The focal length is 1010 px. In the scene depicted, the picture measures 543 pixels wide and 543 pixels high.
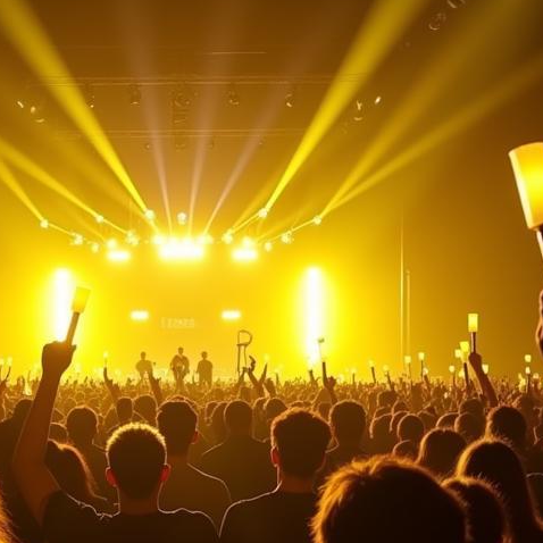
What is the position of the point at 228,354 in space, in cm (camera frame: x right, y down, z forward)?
(-189, 371, 4497)

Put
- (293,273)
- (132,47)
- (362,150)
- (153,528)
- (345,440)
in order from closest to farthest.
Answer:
(153,528)
(345,440)
(132,47)
(362,150)
(293,273)

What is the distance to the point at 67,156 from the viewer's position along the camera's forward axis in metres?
35.5

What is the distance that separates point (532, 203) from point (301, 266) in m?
40.4

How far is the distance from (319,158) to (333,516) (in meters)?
34.7

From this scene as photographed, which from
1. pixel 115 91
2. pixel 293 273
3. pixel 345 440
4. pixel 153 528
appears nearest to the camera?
pixel 153 528

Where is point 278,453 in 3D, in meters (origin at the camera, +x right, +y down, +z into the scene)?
(0.03, 0.81, 4.50)

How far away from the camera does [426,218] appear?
38.8m

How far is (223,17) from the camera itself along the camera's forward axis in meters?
23.8

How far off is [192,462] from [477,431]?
243 cm

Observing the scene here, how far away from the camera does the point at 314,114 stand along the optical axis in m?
31.7

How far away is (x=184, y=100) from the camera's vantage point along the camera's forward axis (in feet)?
90.3

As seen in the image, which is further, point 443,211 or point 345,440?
point 443,211

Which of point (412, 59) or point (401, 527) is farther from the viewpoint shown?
point (412, 59)

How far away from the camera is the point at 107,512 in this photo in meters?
5.84

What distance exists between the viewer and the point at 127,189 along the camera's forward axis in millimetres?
38370

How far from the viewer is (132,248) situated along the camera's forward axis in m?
43.4

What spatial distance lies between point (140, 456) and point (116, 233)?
40.4 metres

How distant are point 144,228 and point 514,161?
41.9 m

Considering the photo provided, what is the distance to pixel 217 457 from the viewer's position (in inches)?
273

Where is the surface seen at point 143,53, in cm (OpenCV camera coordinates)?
(-321, -541, 2580)

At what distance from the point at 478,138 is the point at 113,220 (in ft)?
50.9

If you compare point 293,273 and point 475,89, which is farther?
point 293,273
